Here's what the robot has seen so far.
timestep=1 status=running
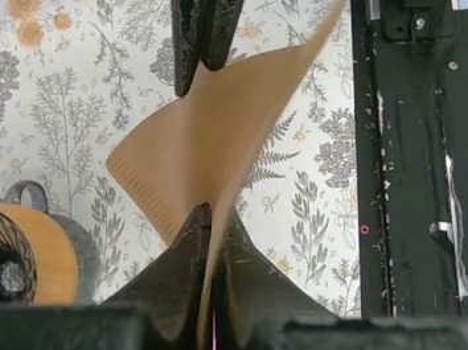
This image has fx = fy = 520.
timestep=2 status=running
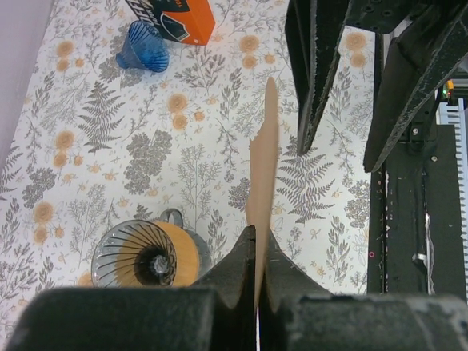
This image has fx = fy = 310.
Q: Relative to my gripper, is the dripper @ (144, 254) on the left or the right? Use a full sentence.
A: The side of the gripper that the dripper @ (144, 254) is on is the left.
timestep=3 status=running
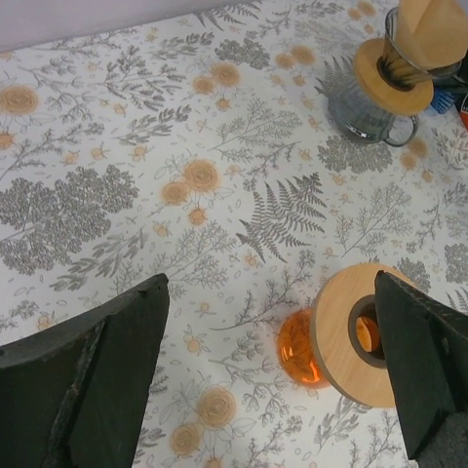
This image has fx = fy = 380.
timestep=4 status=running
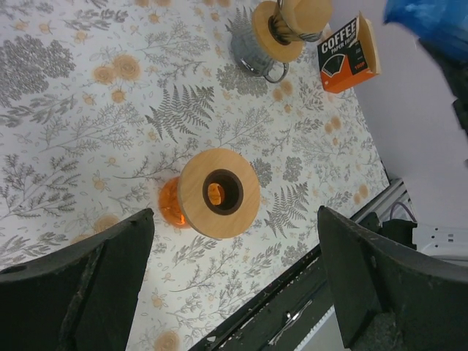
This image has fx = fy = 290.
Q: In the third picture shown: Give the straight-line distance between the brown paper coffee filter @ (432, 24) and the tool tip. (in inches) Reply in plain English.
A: Distance from the fingertips to the brown paper coffee filter @ (432, 24): 17.5 inches.
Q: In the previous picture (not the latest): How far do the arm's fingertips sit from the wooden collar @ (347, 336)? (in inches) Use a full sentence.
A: The Euclidean distance from the gripper fingertips to the wooden collar @ (347, 336) is 7.1 inches.
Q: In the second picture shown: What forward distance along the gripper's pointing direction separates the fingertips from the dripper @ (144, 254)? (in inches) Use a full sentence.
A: Along the gripper's pointing direction, the dripper @ (144, 254) lies ahead of the fingertips by 5.3 inches.
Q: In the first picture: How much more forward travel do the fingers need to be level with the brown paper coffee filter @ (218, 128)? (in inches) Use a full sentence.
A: Along the gripper's pointing direction, the brown paper coffee filter @ (218, 128) lies ahead of the fingertips by 0.4 inches.
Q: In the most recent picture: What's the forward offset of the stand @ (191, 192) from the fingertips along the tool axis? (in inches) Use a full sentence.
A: The axial distance from the jaws to the stand @ (191, 192) is 5.2 inches.
